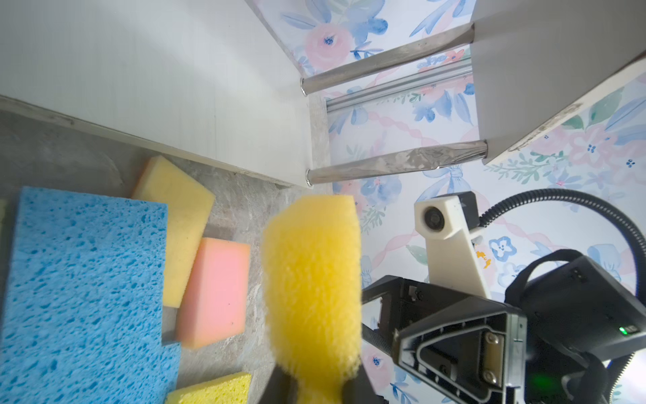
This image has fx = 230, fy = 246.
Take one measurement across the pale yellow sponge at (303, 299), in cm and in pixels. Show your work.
True size ≈ 3.0 cm
Edge pixels: (265, 300), (360, 299)
Size in the image = √((360 - 265)² + (300 - 299)²) = 95 px
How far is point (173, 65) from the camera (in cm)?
18.1
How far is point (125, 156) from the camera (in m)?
0.201
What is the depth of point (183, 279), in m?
0.220
